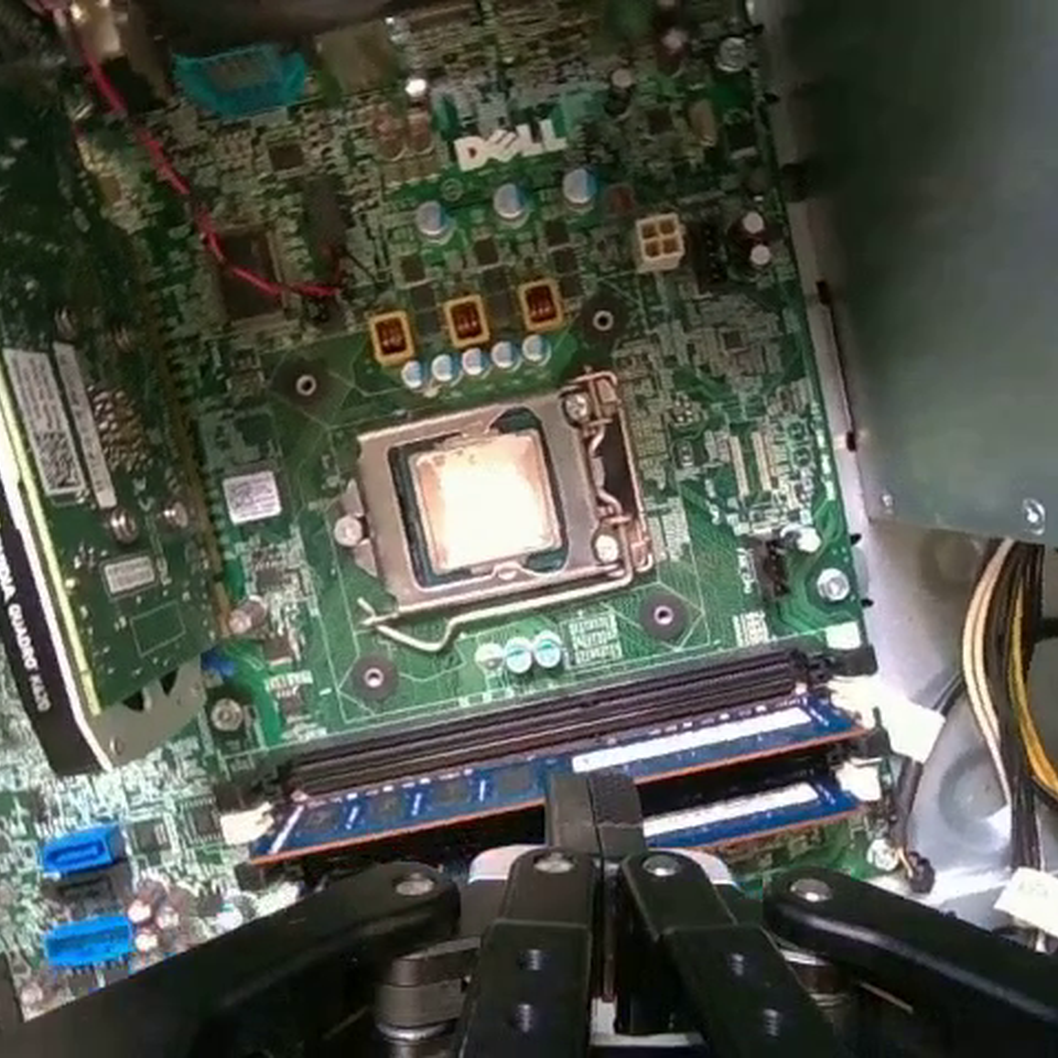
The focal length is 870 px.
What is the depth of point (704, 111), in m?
0.208
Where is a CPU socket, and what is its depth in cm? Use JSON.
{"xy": [483, 512], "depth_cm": 21.3}
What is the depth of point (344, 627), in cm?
22.1
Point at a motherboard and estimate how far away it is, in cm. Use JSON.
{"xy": [375, 413], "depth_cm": 21.6}
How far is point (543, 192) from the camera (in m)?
0.212
